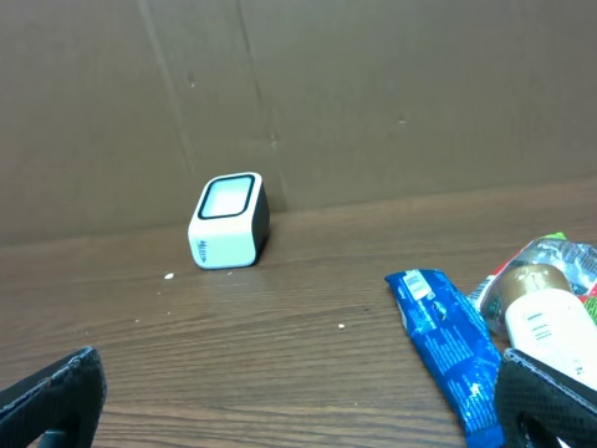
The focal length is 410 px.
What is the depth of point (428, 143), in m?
0.57
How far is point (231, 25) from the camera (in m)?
0.56
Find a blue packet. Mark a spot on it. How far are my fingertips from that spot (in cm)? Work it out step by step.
Where the fingertips would meet: at (296, 370), depth ≈ 9.5 cm
Blue packet: at (443, 321), depth ≈ 32.2 cm
Forward = object depth − fingertip depth = 32.2 − 9.5 = 22.7 cm
Right of the fingertips ≈ 11.7 cm
Down from the fingertips ≈ 4.5 cm
Straight-line distance = √(forward² + right² + down²) = √(22.7² + 11.7² + 4.5²) = 25.9 cm
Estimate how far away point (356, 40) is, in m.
0.53
